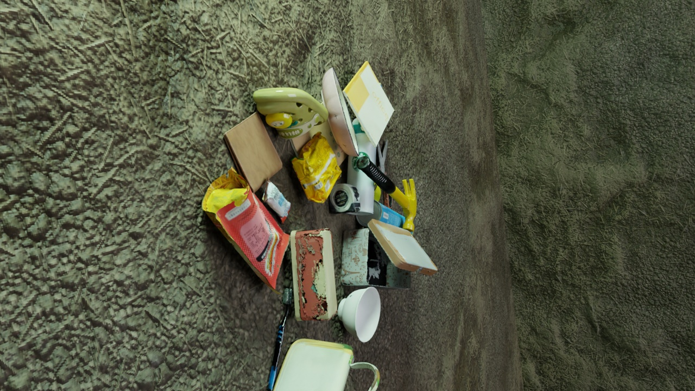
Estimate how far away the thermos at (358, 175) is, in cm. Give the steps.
Edge pixels: (361, 128), (357, 213)
True span across the line of sight ≈ 19.8 cm
Span in pixels = √((361 - 357)² + (213 - 128)²) = 85 px
Focal length ≈ 500 px
Depth = focal length · true span / span in pixels = 500 · 19.8 / 85 = 116.5 cm
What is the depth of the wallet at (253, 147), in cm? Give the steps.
Edge pixels: (240, 122), (266, 179)
True span across the line of sight ≈ 10.9 cm
Span in pixels = √((266 - 240)² + (179 - 122)²) = 63 px
Depth = focal length · true span / span in pixels = 500 · 10.9 / 63 = 86.5 cm
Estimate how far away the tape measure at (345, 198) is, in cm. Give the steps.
Edge pixels: (328, 198), (358, 198)
True span across the line of sight ≈ 6.6 cm
Span in pixels = 358 - 328 = 30 px
Depth = focal length · true span / span in pixels = 500 · 6.6 / 30 = 110.0 cm
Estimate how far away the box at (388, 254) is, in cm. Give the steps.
Edge pixels: (340, 269), (437, 269)
True span across the line of sight ≈ 22.1 cm
Span in pixels = 437 - 340 = 97 px
Depth = focal length · true span / span in pixels = 500 · 22.1 / 97 = 113.9 cm
